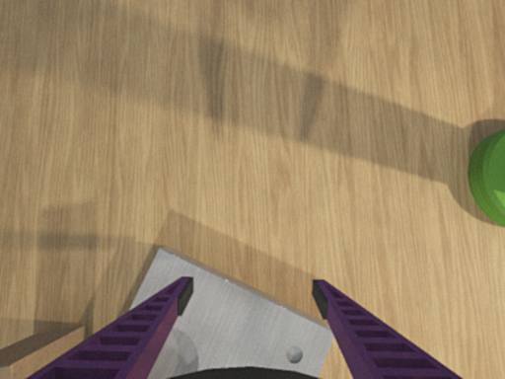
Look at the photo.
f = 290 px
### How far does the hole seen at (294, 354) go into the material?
0.4 centimetres

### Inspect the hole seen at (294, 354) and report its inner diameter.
1.2 centimetres

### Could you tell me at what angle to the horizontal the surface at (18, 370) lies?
89°

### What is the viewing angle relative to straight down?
8°

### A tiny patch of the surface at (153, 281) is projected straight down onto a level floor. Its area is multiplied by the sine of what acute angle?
90°

